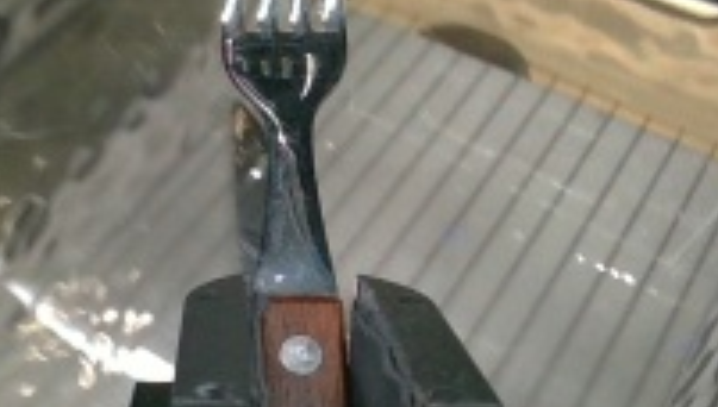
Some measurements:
**Tell me the distance from the viewpoint to the spot at <680, 340>.**
The camera is 0.215m from the spot at <680, 340>.

**Which lies at a shorter distance from the camera: the spot at <91, 315> or the fork at <283, 51>?**
The fork at <283, 51>, it seems.

**Could you figure out which of the spot at <573, 258> and the spot at <541, 69> is farther away?**
The spot at <541, 69>, it's more distant.

